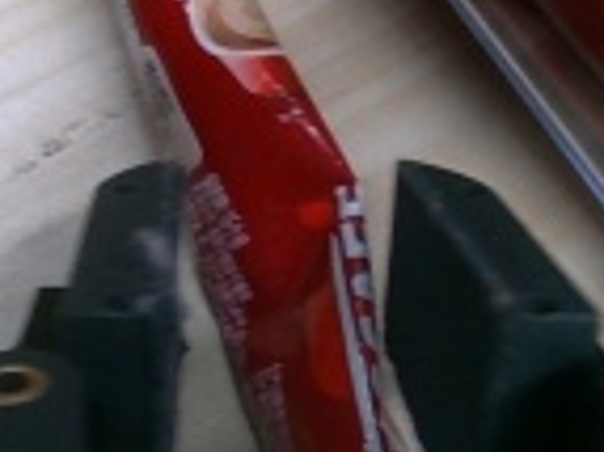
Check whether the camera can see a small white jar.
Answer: no
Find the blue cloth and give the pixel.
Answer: I can't spot any blue cloth.
